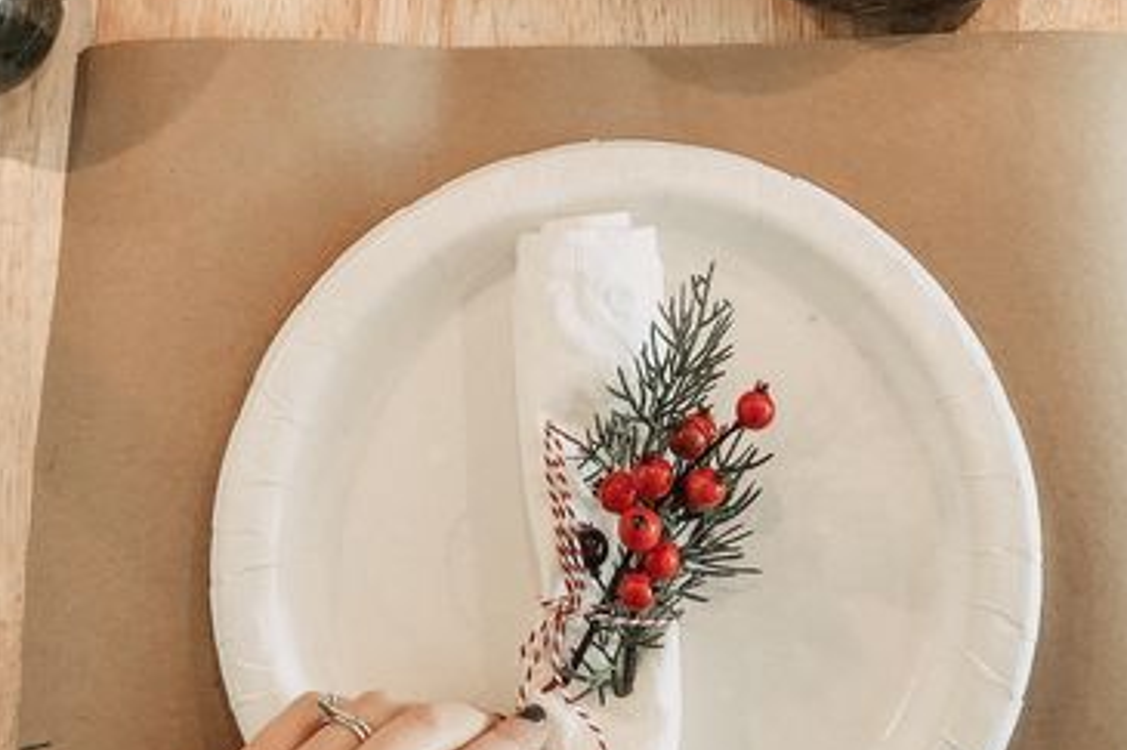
Question: How far does the white paper plate located at [770, 655] sit from the cedar sprig located at [649, 430]? In centimetres, please. Reply in plain English.
Answer: They're about 8 cm apart.

Question: Tell me the distance between the camera and the cedar sprig located at [649, 430]. In centimetres, please. Reply in plain English.
Answer: I'd say 75 cm.

Question: How far does the camera sit from the white paper plate located at [770, 655]? In centimetres, please. Reply in plain English.
Answer: That's 77 cm.

